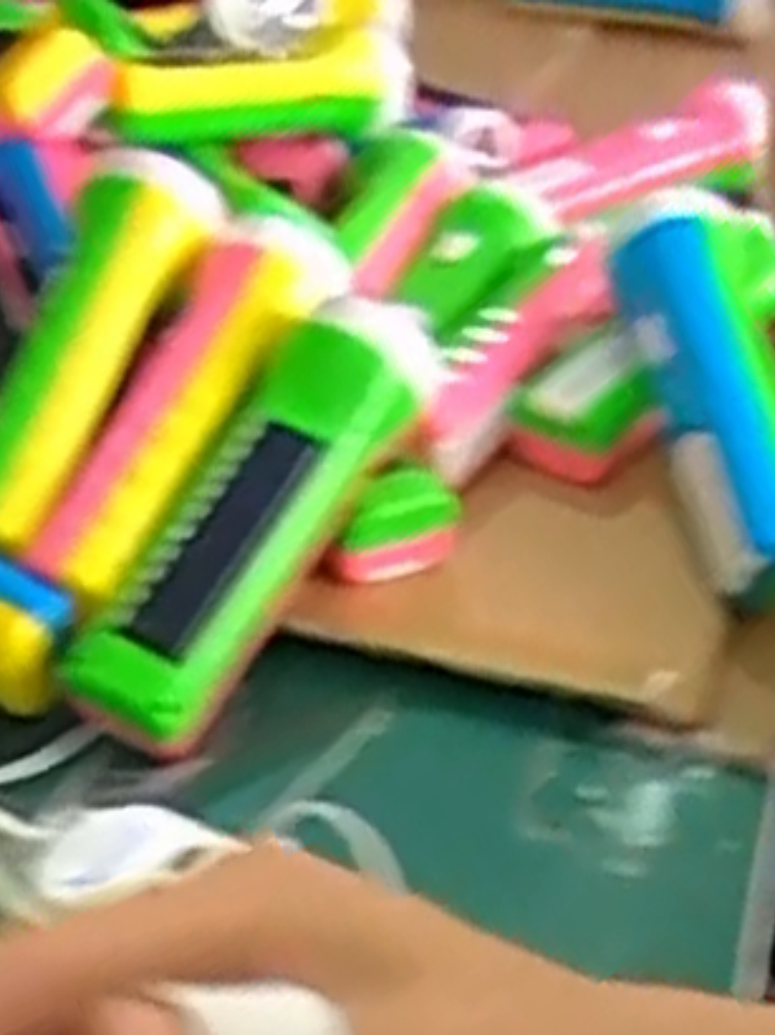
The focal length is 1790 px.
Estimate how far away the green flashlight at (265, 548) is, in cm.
57.8
